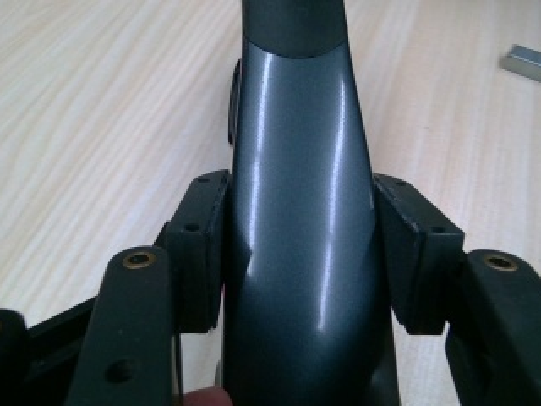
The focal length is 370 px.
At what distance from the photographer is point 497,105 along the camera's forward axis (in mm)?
214

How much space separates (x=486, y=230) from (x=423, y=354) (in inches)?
2.72

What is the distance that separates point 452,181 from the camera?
0.187 meters

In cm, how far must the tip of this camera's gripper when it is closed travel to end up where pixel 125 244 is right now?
9.5

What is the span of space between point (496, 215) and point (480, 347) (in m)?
0.136

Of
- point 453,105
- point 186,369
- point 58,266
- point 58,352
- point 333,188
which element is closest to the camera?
point 58,352

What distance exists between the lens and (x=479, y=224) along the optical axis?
0.176 metres

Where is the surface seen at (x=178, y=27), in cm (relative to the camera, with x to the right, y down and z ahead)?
(-6.1, -11.7, 24.2)

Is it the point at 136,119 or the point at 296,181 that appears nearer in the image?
the point at 296,181

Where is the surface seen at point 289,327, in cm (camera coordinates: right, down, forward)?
(0.5, 2.9, 8.6)

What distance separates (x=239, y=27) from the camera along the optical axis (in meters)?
0.244

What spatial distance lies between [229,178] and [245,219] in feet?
0.058

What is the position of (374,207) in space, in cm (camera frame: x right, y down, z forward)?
(2.8, 0.1, 9.8)

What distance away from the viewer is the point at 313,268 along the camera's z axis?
8.9 centimetres

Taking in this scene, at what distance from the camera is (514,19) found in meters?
0.254

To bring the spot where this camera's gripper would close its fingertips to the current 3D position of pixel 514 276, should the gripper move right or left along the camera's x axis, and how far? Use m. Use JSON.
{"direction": "right", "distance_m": 0.034}

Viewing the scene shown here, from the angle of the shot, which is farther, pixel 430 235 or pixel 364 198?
pixel 364 198

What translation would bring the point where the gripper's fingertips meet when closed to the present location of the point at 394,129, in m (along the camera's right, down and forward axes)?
(0.058, -0.048, 0.091)

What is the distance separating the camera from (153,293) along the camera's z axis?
6.4 centimetres

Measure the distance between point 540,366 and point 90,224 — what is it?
17.3cm

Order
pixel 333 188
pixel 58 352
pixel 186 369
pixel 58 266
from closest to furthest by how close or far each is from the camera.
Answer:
pixel 58 352, pixel 333 188, pixel 186 369, pixel 58 266

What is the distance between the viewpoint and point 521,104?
21.5 cm

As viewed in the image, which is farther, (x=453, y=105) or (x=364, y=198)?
(x=453, y=105)

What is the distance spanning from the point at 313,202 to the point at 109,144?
0.466 ft

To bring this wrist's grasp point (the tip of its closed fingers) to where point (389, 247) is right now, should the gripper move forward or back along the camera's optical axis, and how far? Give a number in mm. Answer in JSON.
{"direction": "back", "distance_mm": 21}

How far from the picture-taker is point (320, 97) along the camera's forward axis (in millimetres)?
104
